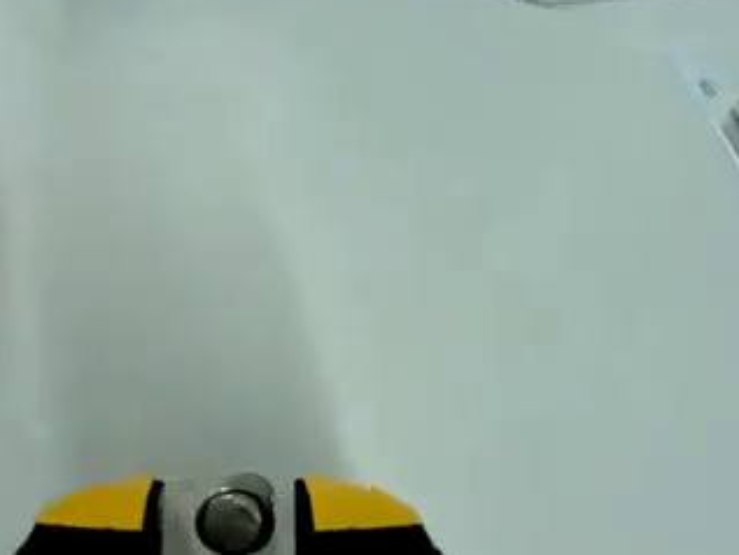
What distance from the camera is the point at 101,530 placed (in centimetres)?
7.4

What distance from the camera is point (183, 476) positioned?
13.2cm

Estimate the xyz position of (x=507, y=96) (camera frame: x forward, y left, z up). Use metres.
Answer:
(0.212, -0.068, 0.081)

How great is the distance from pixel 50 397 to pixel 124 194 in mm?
79

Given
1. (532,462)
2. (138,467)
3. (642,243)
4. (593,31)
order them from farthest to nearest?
(593,31), (642,243), (532,462), (138,467)

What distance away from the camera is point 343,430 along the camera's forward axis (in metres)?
0.148

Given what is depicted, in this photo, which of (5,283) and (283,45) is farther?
(283,45)

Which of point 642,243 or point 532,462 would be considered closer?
point 532,462

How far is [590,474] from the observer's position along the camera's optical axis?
157 mm

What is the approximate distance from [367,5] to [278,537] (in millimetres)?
233

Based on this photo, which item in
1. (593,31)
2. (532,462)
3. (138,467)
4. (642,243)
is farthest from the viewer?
(593,31)

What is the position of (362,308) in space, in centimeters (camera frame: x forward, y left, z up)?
(16.3, 0.2, -1.0)

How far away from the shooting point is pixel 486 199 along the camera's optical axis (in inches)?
7.41

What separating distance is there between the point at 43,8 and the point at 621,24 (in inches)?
13.92

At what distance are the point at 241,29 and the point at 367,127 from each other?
7.9cm

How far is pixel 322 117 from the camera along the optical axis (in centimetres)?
18.8

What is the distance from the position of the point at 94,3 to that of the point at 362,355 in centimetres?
21.9

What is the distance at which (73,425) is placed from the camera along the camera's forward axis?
0.129 metres

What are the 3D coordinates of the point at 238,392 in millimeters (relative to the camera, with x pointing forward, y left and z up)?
(145, 39, -36)

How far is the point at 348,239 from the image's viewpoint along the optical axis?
17.1 centimetres

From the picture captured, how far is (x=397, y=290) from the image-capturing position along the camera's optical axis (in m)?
0.167

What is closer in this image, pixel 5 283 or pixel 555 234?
pixel 5 283

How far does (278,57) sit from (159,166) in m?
0.075
